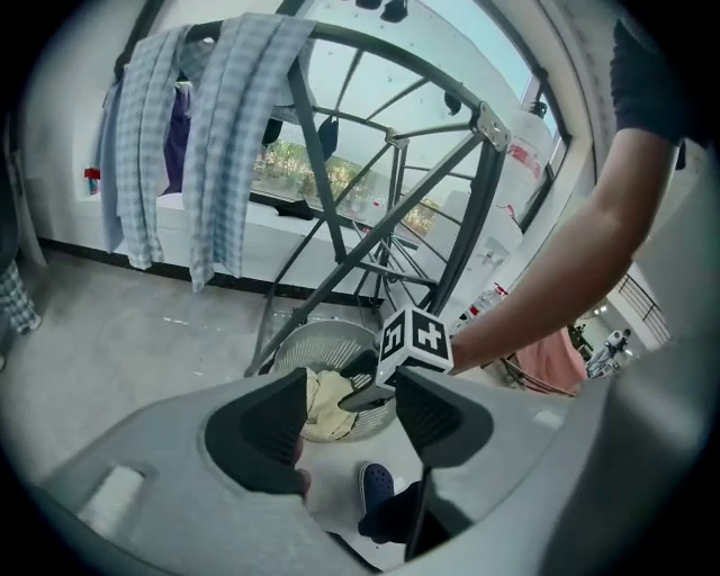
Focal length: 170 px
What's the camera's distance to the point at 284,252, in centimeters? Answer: About 73.1 centimeters
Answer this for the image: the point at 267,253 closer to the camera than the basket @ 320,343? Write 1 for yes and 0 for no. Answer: 0
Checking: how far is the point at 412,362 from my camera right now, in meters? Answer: About 0.159 meters
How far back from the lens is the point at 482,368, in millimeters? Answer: About 1063 millimeters
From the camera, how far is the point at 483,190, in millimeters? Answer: About 246 millimeters
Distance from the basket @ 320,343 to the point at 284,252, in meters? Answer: About 0.443 meters
